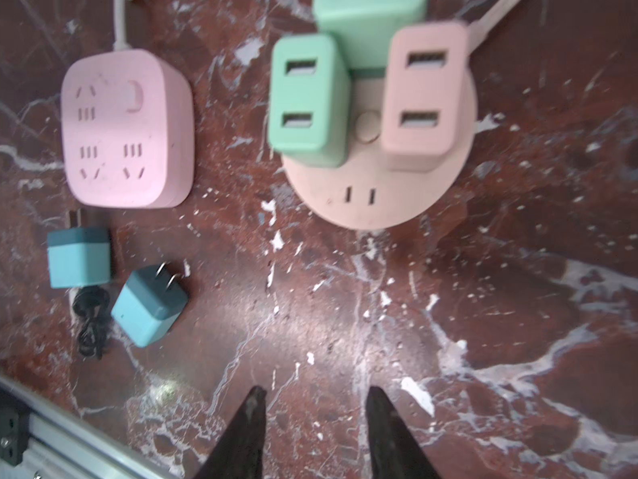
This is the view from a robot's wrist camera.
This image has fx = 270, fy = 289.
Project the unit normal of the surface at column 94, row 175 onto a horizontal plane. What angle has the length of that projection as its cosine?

89 deg.

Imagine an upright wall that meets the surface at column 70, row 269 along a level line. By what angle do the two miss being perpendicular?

4 deg.

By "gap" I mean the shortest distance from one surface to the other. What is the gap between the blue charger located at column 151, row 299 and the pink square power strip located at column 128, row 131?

4.4 cm.

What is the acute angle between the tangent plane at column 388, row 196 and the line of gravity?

89 deg.

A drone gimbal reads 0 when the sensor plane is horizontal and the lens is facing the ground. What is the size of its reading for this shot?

16 deg.

